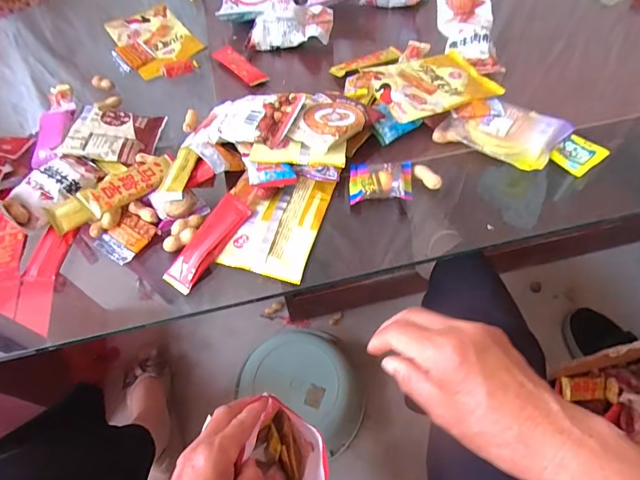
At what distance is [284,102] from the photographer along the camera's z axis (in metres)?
0.430

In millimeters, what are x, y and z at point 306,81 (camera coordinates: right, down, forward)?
(-20, -234, 576)

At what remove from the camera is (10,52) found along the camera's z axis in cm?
83.4

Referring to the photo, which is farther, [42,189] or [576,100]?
[576,100]

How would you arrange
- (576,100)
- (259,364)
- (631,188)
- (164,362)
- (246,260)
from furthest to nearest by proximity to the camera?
(576,100) → (631,188) → (164,362) → (259,364) → (246,260)

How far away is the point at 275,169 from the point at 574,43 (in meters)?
1.152

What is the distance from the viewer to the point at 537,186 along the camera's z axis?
77.0cm

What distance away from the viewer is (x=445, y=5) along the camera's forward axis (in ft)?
1.772

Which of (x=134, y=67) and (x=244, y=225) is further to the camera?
(x=134, y=67)

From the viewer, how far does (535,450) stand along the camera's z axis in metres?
0.216

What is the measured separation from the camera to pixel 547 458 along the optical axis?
0.213 m

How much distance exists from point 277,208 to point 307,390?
40.3cm

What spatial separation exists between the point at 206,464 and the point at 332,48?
574 mm

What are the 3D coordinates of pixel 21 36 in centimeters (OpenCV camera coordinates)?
(-61.0, -41.7, 80.1)

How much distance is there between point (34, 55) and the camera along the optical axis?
0.822 m

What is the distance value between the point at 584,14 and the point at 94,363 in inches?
58.32

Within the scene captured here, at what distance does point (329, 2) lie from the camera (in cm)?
58.9

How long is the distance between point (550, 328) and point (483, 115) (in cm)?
52.9

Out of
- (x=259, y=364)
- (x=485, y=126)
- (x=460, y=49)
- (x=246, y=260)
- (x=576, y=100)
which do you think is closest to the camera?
(x=246, y=260)

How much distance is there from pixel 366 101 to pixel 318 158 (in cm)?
12.6

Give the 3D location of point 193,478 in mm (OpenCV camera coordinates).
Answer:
(-94, 178, 292)

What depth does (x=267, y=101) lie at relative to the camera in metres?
0.426
